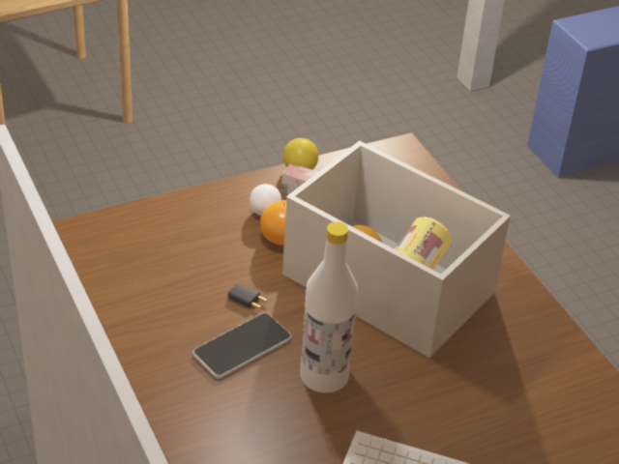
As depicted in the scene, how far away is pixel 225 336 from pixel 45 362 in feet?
1.154

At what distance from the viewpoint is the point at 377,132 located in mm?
3808

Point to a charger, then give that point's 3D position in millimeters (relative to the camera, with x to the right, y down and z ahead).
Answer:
(245, 296), at (-106, 106, 2094)

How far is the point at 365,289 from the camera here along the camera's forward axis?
2.044 metres

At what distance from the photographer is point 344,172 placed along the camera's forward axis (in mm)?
2162

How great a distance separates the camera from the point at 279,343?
202.5 centimetres

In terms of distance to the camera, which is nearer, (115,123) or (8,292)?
(8,292)

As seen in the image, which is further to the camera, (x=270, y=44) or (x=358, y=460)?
(x=270, y=44)

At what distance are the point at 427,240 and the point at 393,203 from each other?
0.589 ft

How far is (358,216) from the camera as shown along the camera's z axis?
7.412 ft

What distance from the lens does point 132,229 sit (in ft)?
7.305

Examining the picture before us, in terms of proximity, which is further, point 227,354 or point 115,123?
point 115,123

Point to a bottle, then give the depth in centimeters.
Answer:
(329,317), 185.6 centimeters

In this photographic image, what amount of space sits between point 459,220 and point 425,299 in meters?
0.200

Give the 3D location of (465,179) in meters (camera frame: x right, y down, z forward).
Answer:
(0.449, -0.152, 3.660)

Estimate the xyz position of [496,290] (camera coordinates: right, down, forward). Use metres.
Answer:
(0.317, 0.099, 2.158)

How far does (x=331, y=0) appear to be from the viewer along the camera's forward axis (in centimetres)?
437.8

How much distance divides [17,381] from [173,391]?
3.762 ft

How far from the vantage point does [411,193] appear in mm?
2147
